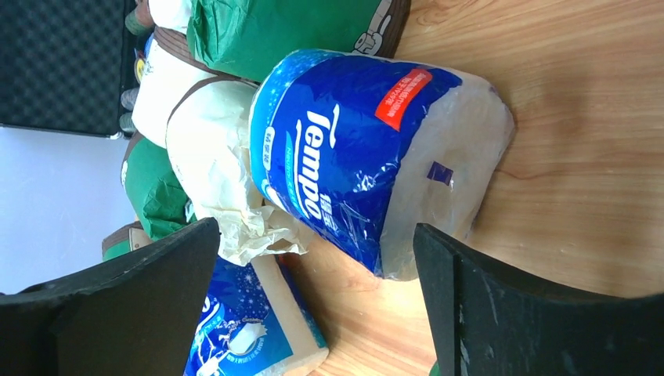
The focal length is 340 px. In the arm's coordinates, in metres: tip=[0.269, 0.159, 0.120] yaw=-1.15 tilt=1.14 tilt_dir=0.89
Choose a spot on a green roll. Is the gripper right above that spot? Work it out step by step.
Green roll: at (245, 33)
Going straight down, the gripper lands at: (330, 225)
Gap right in the picture ≈ -0.048 m
Gap up in the picture ≈ 0.105 m
Picture right, in the arm's axes = (cos(yaw), sin(yaw)) = (cos(-1.15), sin(-1.15)) = (0.408, -0.913)
Picture up, in the arm's axes = (-sin(yaw), cos(yaw)) = (0.913, 0.408)
Move = gap right * picture right + gap up * picture up = -0.048 * (0.408, -0.913) + 0.105 * (0.913, 0.408) = (0.076, 0.087) m
New position = tip + move = (0.269, 0.159) + (0.076, 0.087) = (0.345, 0.246) m
Distance to move = sqrt(0.076^2 + 0.087^2) = 0.116 m
Lined up (within 0.02 m)? 0.116 >= 0.02, so no
